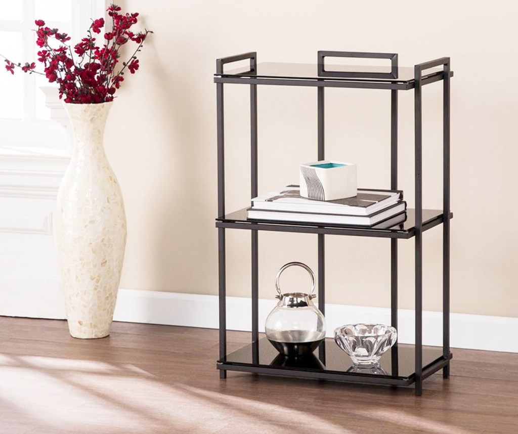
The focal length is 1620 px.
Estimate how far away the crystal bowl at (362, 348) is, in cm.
482.7
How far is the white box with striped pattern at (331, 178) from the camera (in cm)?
470.7
